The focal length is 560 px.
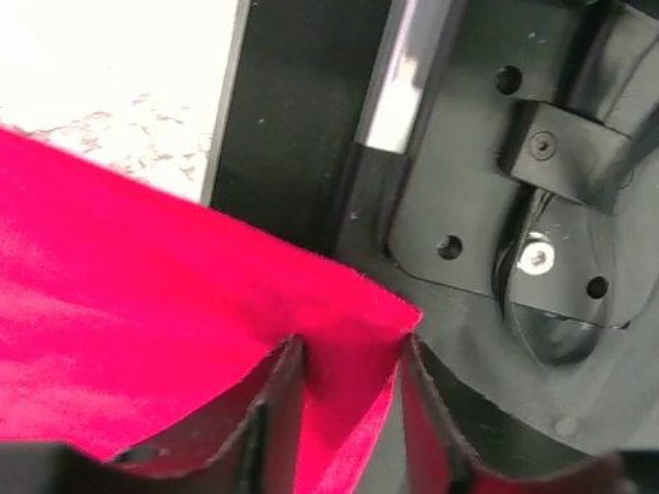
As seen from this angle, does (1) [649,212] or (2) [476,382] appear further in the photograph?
(2) [476,382]

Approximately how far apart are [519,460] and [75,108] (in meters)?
0.122

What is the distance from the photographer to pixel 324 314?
0.461ft

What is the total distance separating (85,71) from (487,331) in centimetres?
11.8

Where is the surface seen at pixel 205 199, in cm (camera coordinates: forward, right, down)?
(14.1, -3.1, -1.2)

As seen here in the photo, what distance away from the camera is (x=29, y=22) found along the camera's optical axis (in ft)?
0.420

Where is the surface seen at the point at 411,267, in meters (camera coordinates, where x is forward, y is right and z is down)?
(0.135, 0.020, 0.005)

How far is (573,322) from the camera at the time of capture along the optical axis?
14.6 centimetres

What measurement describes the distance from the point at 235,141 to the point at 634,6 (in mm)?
90

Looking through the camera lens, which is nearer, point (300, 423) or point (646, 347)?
point (300, 423)

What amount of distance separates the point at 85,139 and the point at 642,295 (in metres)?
0.143

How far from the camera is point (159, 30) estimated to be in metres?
0.129

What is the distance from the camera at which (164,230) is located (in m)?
0.136

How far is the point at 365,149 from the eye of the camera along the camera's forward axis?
13.5 centimetres

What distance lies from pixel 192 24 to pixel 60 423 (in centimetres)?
11.0

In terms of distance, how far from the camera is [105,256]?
13.8 cm

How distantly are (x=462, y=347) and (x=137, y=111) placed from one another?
4.01 inches

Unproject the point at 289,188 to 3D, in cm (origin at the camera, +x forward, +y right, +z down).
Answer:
(14.0, -1.0, -1.5)

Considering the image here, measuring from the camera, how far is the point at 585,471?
35 millimetres

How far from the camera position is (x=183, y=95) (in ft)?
0.437
